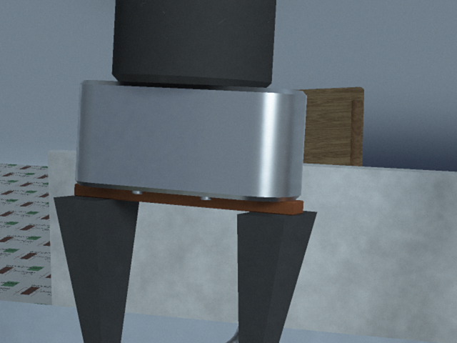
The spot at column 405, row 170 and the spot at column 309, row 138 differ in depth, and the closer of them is the spot at column 405, row 170.
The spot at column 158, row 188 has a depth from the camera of 0.49 metres.
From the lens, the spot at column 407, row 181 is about 1.55 metres away.
